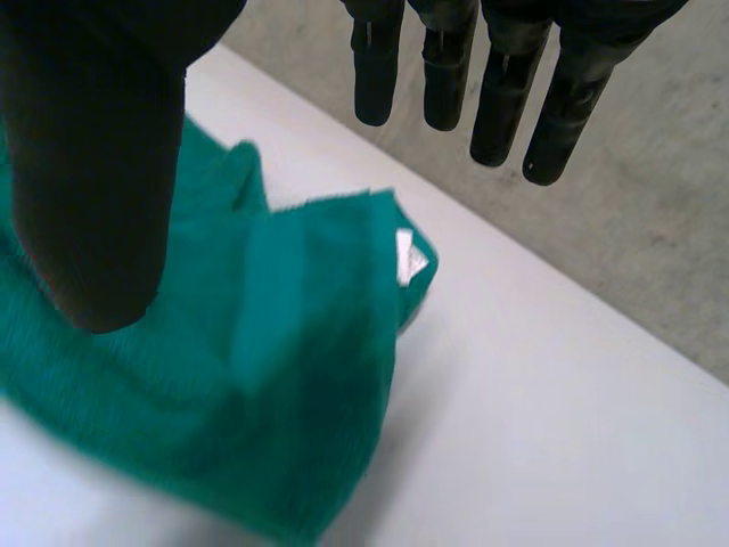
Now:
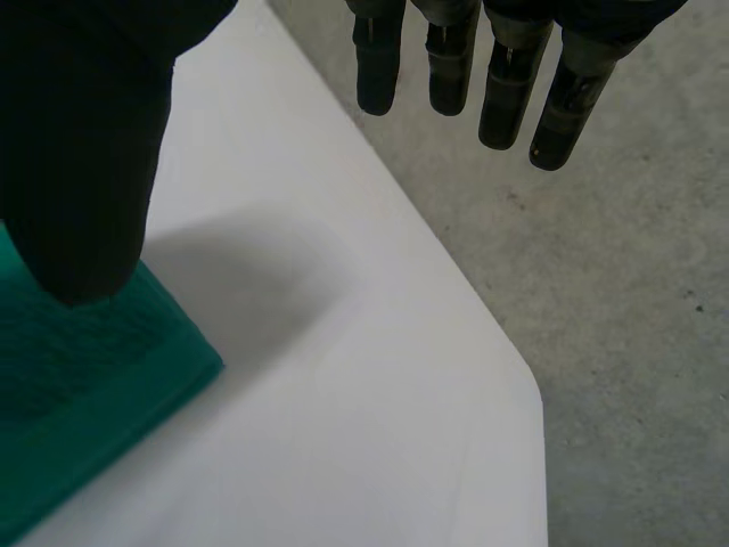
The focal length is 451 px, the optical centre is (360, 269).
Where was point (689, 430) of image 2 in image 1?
out of view
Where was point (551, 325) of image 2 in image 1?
out of view
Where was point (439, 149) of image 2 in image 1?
[594, 250]
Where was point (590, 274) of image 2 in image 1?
out of view
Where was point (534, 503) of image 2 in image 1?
out of view
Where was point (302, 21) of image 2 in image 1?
[445, 176]
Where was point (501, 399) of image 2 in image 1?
out of view
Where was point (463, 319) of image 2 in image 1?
[668, 408]
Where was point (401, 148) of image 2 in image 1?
[557, 256]
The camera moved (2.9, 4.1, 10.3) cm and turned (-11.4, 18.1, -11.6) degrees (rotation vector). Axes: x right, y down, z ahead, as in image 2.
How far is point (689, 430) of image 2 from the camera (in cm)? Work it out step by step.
In image 1: out of view, so can't triangulate
Estimated depth ≈ 56.8 cm
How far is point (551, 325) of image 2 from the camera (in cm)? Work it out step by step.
In image 1: out of view, so can't triangulate
Estimated depth ≈ 58.6 cm
